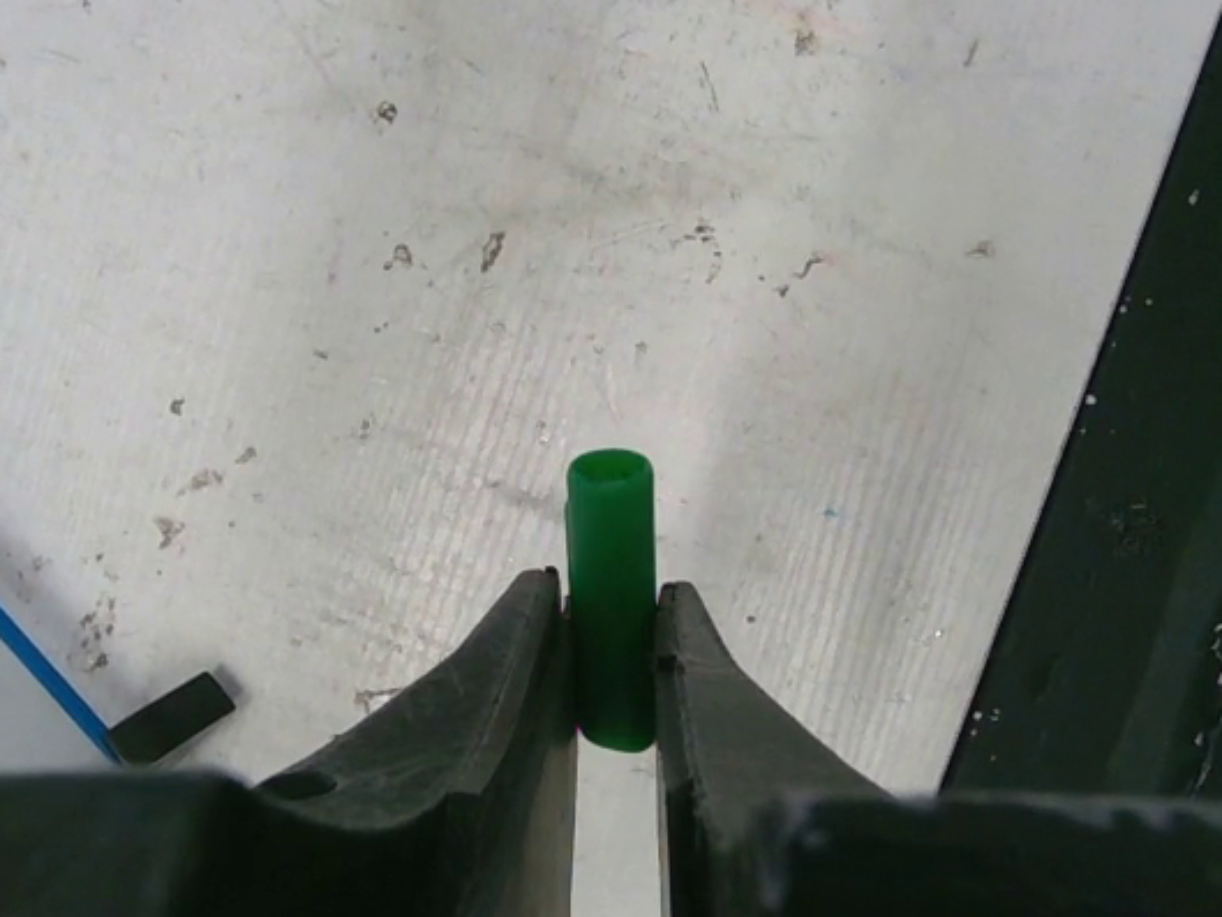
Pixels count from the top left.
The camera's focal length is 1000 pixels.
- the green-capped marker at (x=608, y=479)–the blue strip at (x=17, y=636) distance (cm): 19.8
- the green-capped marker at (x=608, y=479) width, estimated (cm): 1.1
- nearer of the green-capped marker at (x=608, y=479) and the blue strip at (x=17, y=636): green-capped marker
